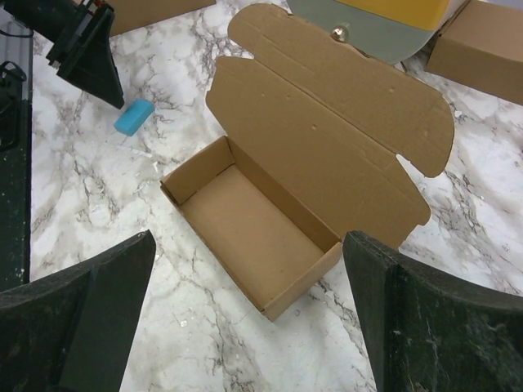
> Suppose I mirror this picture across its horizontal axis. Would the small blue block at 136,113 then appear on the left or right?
Left.
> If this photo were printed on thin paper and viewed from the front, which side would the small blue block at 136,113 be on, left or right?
Left.
